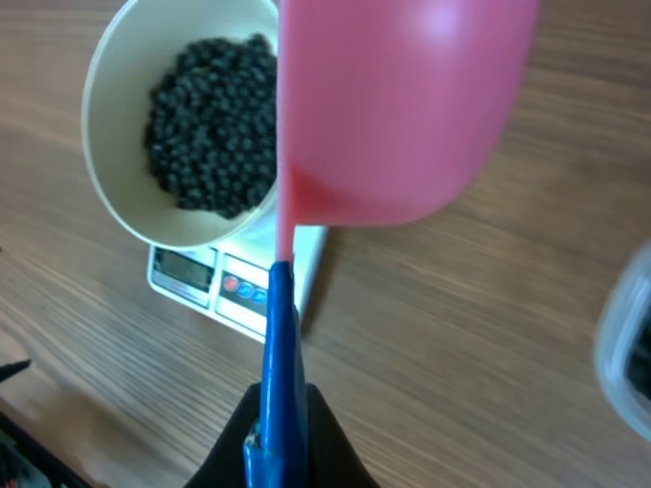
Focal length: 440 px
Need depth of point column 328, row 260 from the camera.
Around 34.1 centimetres.
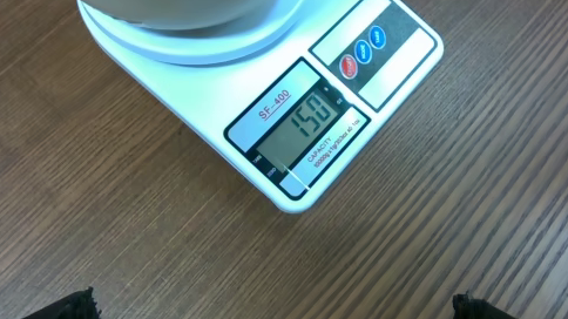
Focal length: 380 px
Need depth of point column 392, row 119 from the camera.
Around 24.2 centimetres.
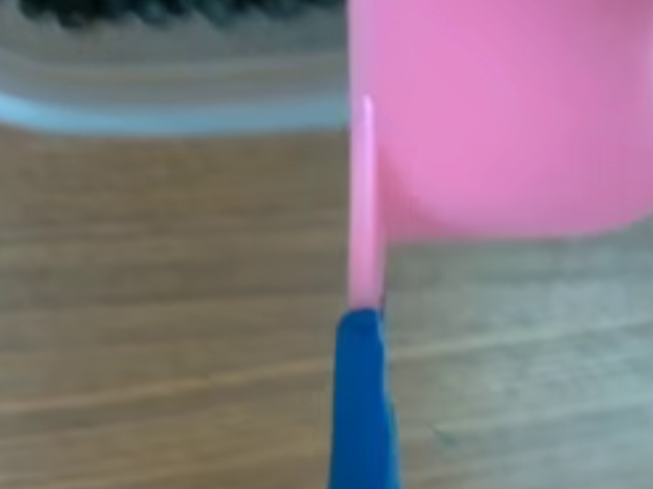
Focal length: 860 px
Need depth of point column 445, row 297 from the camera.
Around 26.4 centimetres.
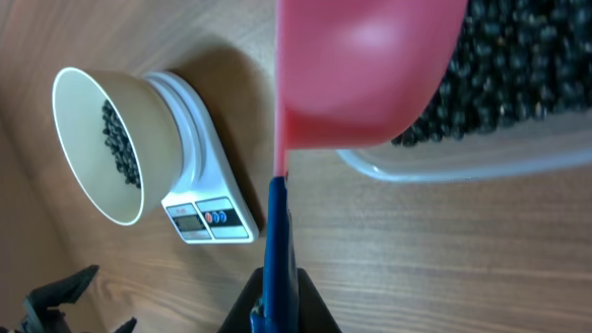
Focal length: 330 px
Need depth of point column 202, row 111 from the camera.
Around 34.2 centimetres.
